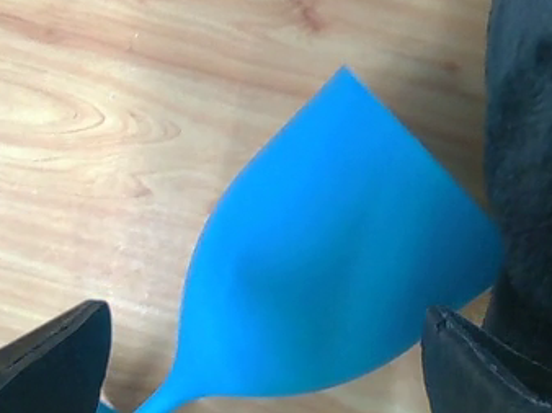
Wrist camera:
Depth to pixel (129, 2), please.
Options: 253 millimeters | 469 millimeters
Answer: 253 millimeters
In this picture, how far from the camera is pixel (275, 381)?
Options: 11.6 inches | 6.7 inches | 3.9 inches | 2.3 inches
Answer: 6.7 inches
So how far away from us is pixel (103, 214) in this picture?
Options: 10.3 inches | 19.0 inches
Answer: 10.3 inches
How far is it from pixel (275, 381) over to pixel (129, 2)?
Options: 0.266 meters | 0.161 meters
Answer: 0.161 meters
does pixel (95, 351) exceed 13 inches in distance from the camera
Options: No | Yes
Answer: No
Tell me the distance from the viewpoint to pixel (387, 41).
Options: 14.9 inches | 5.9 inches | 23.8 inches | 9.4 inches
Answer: 9.4 inches
